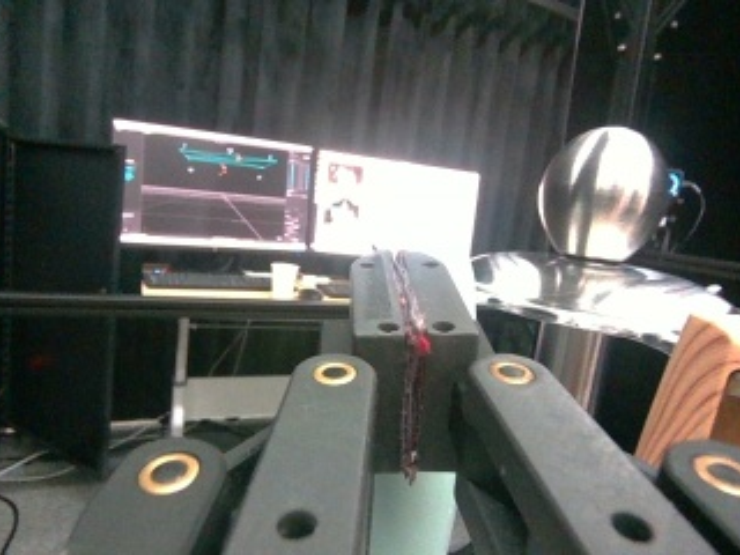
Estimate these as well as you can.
Estimate the real-world distance between the spot at x=461, y=31 and the spot at x=530, y=45. Report lengths in feet.
Answer: Approx. 1.2 feet.
Depth to the spot at x=269, y=311, please. Report lengths in feet.
Answer: Approx. 3.6 feet.
Distance of the spot at x=560, y=172 from the lens? Report lengths in feet.
Answer: Approx. 0.4 feet.
Report the point-to-point distance between the spot at x=405, y=100 and the spot at x=560, y=172. Report lengths in feet.
Answer: Approx. 6.9 feet.
What's the length of the vector from the spot at x=632, y=109 to the spot at x=410, y=218? Report lengths in feet.
Answer: Approx. 2.4 feet.
How much further from the camera does the spot at x=461, y=31 appear to be than the spot at x=632, y=109? Report lengths in feet.
Answer: Approx. 2.5 feet.
